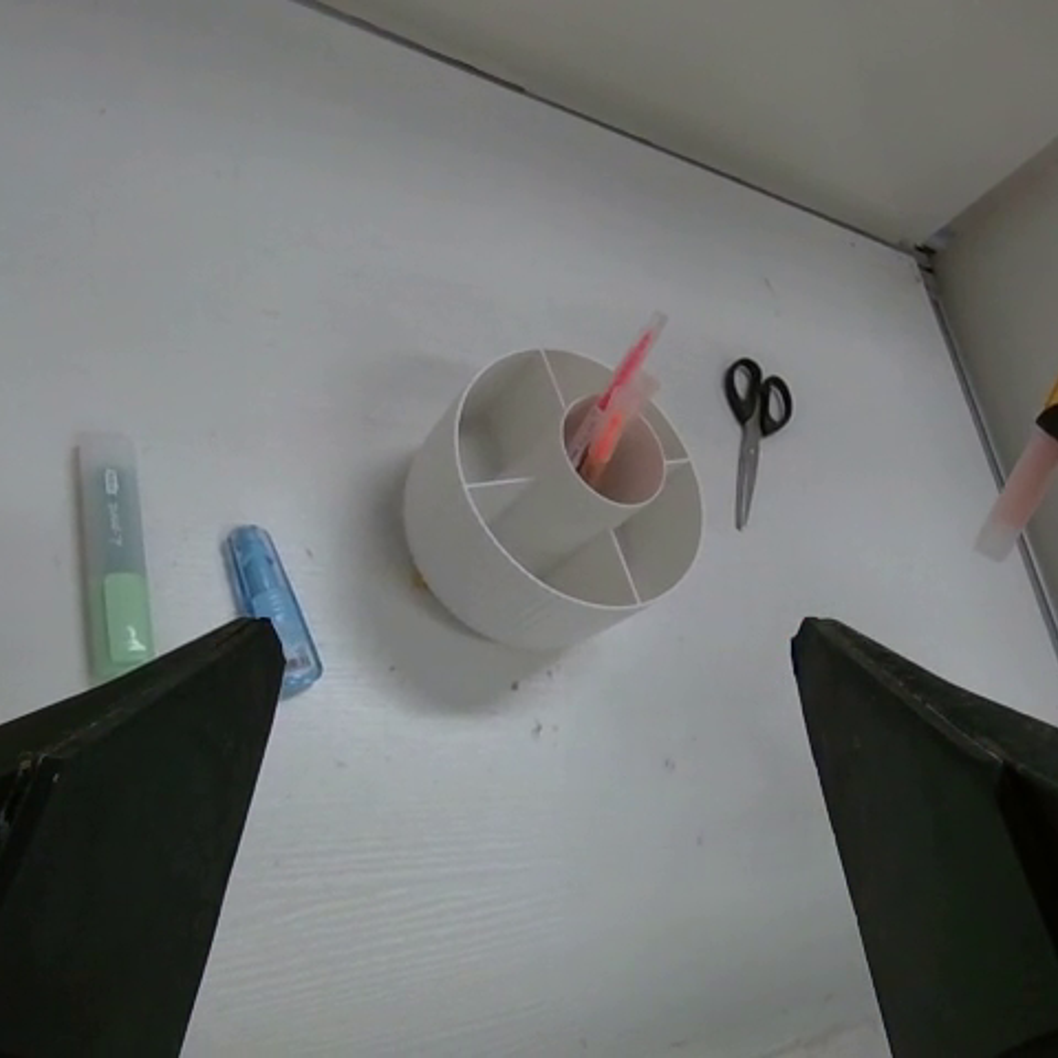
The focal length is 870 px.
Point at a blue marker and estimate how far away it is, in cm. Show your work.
Location: (263, 589)
Edges: (236, 527), (303, 688)
Size in pixels = √((303 − 236)² + (688 − 527)²) = 174 px
Real size ≈ 8.5 cm
Depth = focal length × real size ÷ size in pixels = 870 × 8.5 ÷ 174 = 42.5 cm
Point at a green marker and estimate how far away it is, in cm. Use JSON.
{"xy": [115, 571], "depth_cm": 37.6}
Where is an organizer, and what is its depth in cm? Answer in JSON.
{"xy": [536, 589], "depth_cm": 39.6}
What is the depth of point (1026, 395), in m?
0.902
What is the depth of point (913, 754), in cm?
10.0
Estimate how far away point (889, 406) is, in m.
0.795
